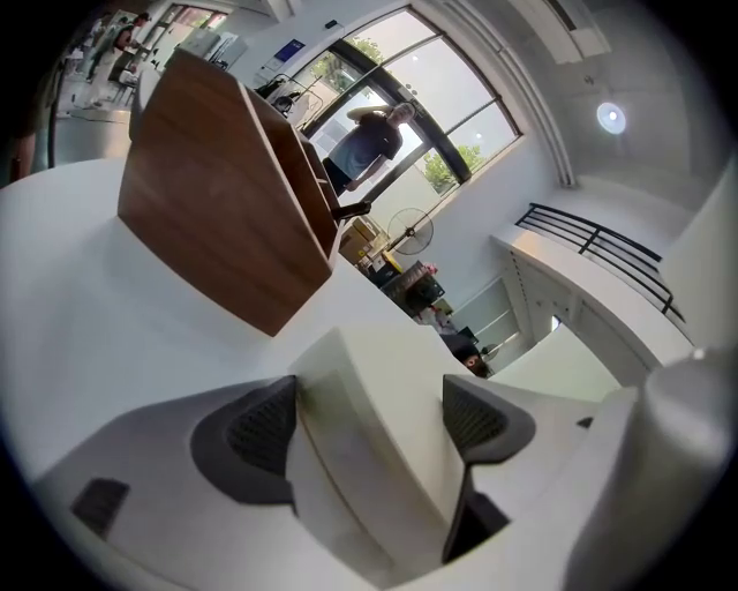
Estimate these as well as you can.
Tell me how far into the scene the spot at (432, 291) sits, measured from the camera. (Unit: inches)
110.3 inches
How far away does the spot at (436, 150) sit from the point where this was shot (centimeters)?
246.5 centimeters
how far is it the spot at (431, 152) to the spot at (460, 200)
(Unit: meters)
1.003 meters
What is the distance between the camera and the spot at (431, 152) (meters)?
2.505 meters
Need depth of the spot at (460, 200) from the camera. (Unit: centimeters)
269.1 centimeters
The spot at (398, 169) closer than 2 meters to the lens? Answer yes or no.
No
